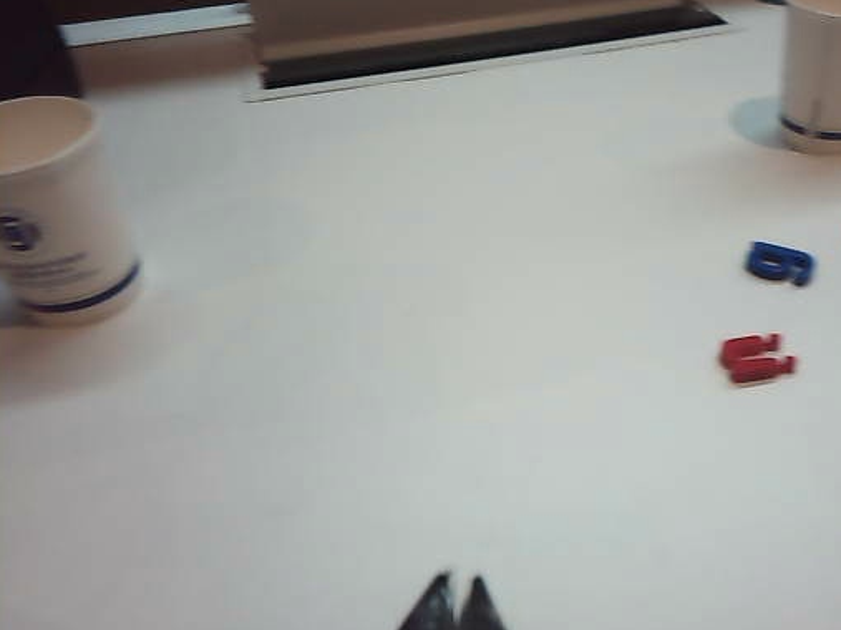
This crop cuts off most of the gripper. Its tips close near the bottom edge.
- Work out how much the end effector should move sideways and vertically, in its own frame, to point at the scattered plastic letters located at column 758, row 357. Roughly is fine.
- Right: 0.11 metres / down: 0.10 metres
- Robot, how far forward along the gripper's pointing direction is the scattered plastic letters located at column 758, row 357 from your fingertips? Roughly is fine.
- 0.21 metres
